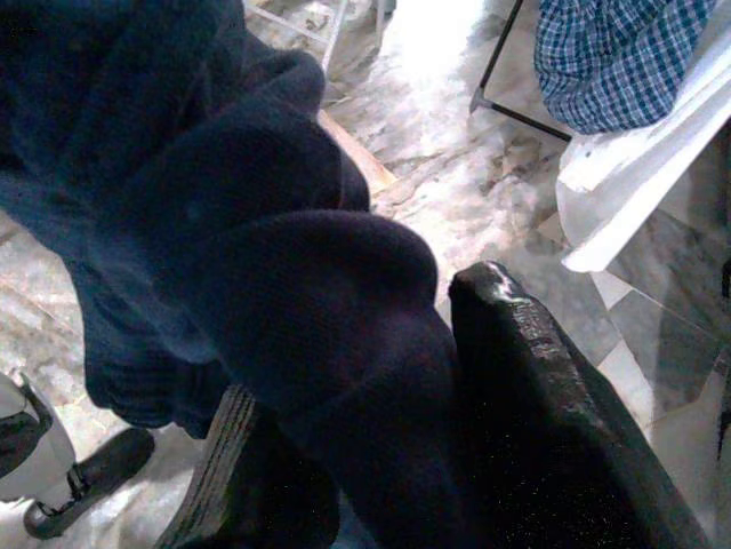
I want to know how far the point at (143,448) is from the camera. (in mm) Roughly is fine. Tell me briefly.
Looks like 698 mm.
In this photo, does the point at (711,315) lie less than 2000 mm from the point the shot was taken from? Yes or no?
yes
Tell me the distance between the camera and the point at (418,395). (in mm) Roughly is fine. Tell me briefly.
63 mm or so.
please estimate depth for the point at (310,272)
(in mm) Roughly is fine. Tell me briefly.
Around 62 mm.
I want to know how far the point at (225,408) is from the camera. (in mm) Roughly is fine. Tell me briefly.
Maybe 65 mm.
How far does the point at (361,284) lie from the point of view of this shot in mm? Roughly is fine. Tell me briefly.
It's 67 mm away.
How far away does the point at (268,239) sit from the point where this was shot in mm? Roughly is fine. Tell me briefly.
It's about 61 mm away.
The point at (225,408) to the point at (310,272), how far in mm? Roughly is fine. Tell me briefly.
Close to 23 mm.
